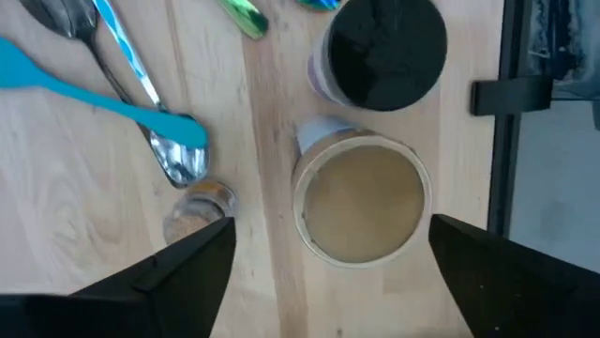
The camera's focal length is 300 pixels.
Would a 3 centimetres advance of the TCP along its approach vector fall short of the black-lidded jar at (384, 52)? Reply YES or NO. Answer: NO
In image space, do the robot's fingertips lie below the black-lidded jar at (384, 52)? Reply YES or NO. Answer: YES
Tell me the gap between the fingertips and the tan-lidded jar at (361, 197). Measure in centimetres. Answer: 2.4 centimetres
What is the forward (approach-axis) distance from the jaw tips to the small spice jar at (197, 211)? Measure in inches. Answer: 2.7 inches
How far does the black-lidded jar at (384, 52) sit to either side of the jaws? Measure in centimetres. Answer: 1.9 centimetres right
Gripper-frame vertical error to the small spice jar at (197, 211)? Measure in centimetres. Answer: 3.0 centimetres down
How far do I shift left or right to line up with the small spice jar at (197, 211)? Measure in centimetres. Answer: 7.4 centimetres left
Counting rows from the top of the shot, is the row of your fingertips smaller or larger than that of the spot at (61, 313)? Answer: smaller
